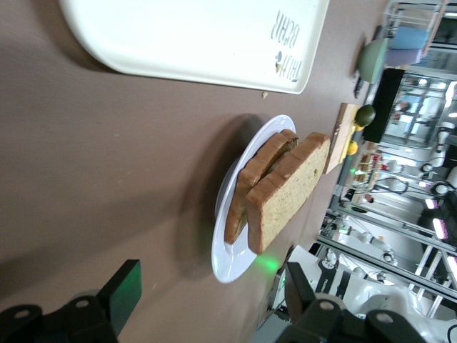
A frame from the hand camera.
Which way must you shift to be aligned with the slice seen at 276,198: left or right? Use a full sentence.
=> To grasp the slice seen at 276,198, the jaws have to slide right.
What side-to-side motion aligns the claw with the plate seen at 230,259? Use a full sentence.
=> Seen from the wrist camera, the plate seen at 230,259 is offset from the fingertips by 0.010 metres right.
In the picture from the camera on the wrist, what's the up/down difference between the slice seen at 276,198 and the gripper's direction line? Use a full sentence.
=> Viewed through the wrist-mounted camera, the slice seen at 276,198 is displaced vertically from the gripper's boresight by 0.028 metres up.
The plate seen at 230,259 is how far from the camera? Answer in a sentence.
=> The camera's distance to the plate seen at 230,259 comes out to 0.357 metres.
